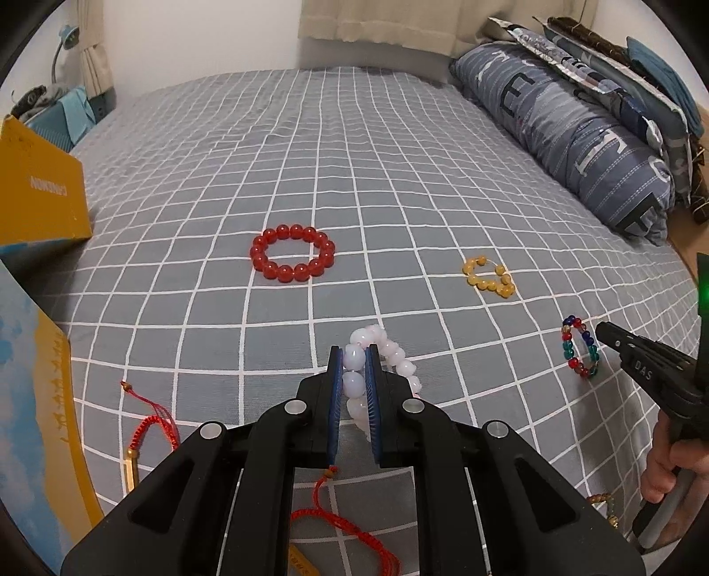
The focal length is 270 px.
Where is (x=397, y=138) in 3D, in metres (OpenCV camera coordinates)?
(0.093, -0.310, 0.488)

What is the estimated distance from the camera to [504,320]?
0.213 meters

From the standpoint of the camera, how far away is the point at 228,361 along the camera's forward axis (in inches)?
6.66

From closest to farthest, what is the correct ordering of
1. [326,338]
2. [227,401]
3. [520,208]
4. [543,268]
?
[227,401], [326,338], [543,268], [520,208]

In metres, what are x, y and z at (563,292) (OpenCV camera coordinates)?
(0.241, 0.002, 0.242)

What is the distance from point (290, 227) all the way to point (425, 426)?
0.241 meters

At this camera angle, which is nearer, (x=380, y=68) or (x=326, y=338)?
(x=326, y=338)

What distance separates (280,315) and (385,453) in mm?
151

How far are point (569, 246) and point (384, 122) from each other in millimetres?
477

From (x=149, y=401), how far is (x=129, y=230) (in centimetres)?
23.1

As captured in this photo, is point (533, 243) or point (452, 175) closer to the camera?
point (533, 243)

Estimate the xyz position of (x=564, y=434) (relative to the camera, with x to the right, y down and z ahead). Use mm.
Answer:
(174, 117, 147)

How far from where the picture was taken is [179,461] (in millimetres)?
47

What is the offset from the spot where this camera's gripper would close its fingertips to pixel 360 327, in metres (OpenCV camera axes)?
(0.006, -0.008, 0.067)

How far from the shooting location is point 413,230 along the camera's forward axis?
0.280 metres

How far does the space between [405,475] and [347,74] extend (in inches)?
40.88

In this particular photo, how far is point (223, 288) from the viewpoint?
0.209 m

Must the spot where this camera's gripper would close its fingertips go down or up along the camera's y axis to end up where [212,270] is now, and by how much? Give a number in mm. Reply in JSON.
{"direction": "up", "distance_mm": 52}

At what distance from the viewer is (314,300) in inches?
8.24

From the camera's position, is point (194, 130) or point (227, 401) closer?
point (227, 401)

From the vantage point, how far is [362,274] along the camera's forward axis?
0.760 feet

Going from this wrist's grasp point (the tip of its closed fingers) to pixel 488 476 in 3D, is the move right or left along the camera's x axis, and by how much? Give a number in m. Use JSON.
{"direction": "right", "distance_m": 0.034}

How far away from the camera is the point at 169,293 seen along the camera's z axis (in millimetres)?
198

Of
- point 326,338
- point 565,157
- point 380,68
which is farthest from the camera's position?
point 380,68

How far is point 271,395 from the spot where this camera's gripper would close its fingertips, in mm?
67

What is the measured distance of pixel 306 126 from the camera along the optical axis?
0.486 metres

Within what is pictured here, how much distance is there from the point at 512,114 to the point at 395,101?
349 mm
